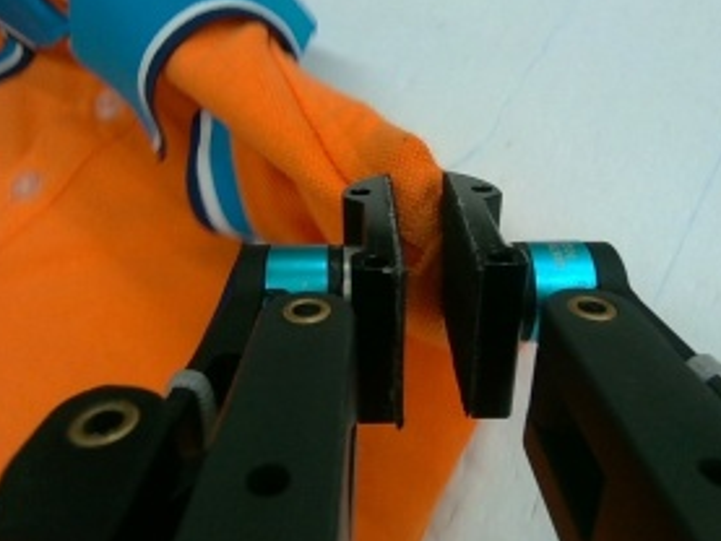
Compute the depth of point 110,172 in camera coordinates. Measure in centimeters. Round it. Just the number. 22
What's the camera's distance to point 29,196 (centimeters)? Round it. Just the number. 22
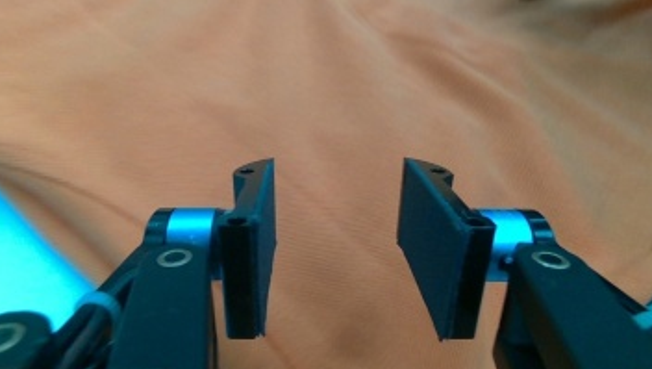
Compute the depth of point 249,293 in camera coordinates. Measure in centimeters. Round it. Just the number. 8
What's the camera's distance to point 499,49 (centimeters)? Round it. Just the number. 25
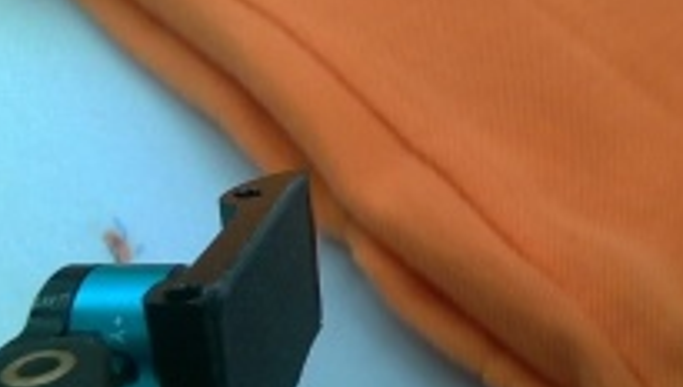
Compute the depth of point 51,368 in camera coordinates. Measure in centimeters. Round it. Just the number. 7
What's the camera's distance to point 544,278 (centimeters)? Round it. Just the number. 10
